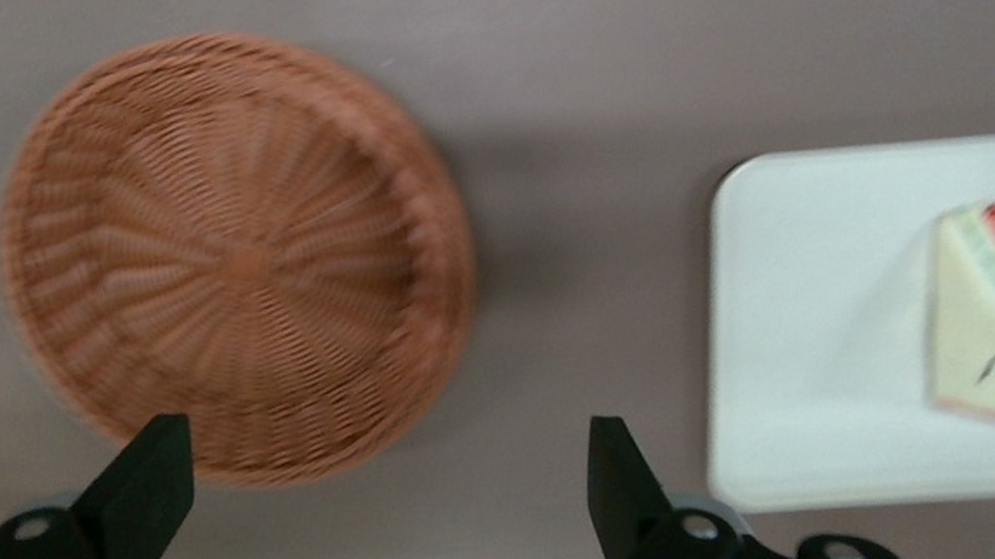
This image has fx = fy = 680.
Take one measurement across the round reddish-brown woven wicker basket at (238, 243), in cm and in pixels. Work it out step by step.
True size: about 28.9 cm
Opposite edges: (18, 160), (460, 353)
Size in pixels = sqrt((460 - 18)^2 + (353 - 160)^2) = 482 px
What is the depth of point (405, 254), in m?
0.448
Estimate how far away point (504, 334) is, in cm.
47.7
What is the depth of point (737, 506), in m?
0.502
